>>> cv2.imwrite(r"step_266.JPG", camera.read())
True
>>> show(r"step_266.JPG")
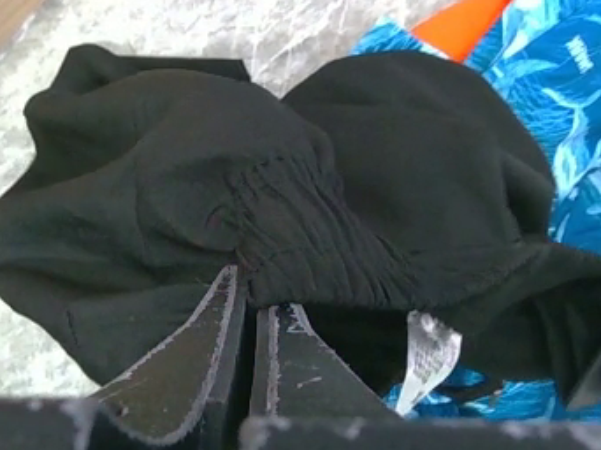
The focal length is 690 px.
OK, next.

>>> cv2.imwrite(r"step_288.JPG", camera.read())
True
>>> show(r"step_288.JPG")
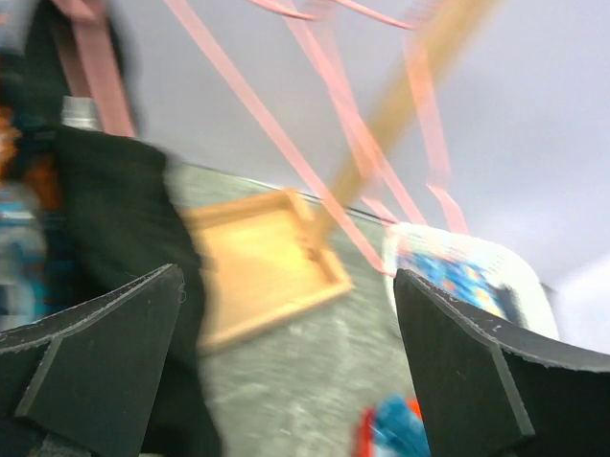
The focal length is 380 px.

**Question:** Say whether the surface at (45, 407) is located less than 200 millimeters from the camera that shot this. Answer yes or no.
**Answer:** yes

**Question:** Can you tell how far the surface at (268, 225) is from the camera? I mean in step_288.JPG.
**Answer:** About 749 millimeters from the camera.

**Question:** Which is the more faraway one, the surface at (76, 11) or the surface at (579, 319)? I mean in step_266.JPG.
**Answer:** Looks like the surface at (76, 11).

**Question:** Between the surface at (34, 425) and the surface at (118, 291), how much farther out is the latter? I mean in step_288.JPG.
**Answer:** The gap is 41 millimeters.

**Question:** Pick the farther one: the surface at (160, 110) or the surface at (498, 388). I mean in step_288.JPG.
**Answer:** The surface at (160, 110) lies farther out.

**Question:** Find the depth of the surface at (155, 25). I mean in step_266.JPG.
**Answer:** I'd estimate 475 millimeters.

